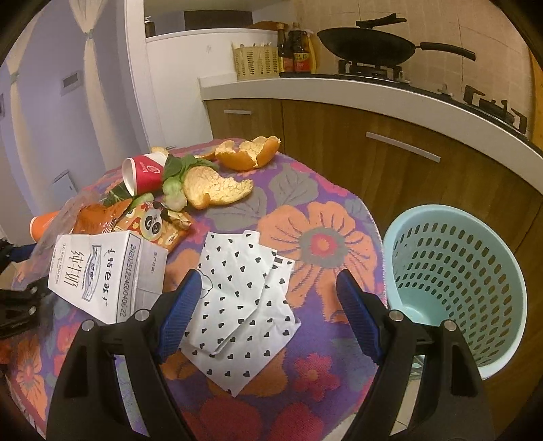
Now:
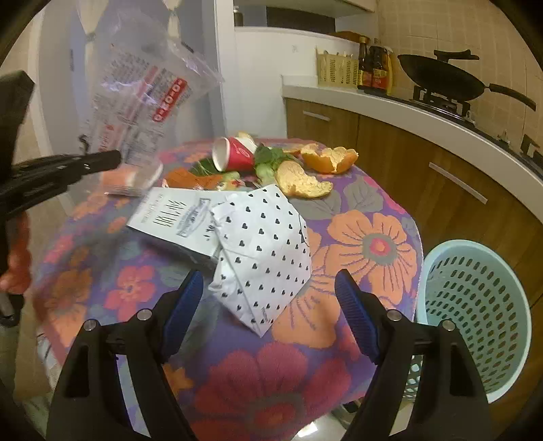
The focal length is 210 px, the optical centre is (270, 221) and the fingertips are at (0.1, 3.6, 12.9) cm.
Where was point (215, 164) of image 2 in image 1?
[128, 189]
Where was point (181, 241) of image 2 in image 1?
[86, 307]
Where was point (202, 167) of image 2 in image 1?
[115, 196]
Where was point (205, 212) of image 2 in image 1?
[99, 264]
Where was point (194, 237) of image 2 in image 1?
[96, 300]
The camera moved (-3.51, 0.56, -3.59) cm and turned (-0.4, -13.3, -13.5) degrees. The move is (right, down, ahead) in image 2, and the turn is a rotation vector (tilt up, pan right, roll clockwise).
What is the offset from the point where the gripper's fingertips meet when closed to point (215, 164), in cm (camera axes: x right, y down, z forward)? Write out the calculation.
Match in image 1: (128, 189)
Lens distortion: too large to triangulate
Depth by eye ≈ 30.8 cm
Right of the camera ≈ -8.5 cm
Down from the camera ≈ -8.8 cm
From the fingertips = (right, down, depth) - fingertips = (-8.5, -8.8, 30.8) - (0.1, 3.6, 12.9) = (-8.6, -12.4, 17.9) cm
Would the fingertips close on that exact spot? no
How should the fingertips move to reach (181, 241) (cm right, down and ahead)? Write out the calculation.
Match in image 1: (86, 307)
Lens distortion: too large to triangulate
Depth by eye ≈ 14.8 cm
Right of the camera ≈ -6.7 cm
Down from the camera ≈ 1.6 cm
From the fingertips = (right, down, depth) - fingertips = (-6.7, 1.6, 14.8) - (0.1, 3.6, 12.9) = (-6.8, -2.0, 1.9) cm
Would the fingertips close on that exact spot? no
